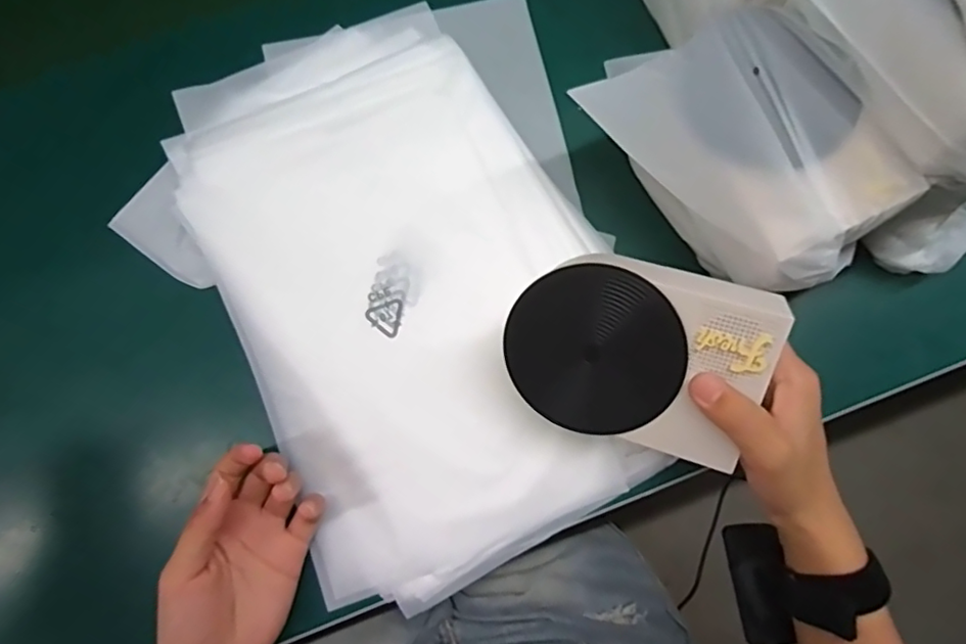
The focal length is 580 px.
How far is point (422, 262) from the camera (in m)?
0.381
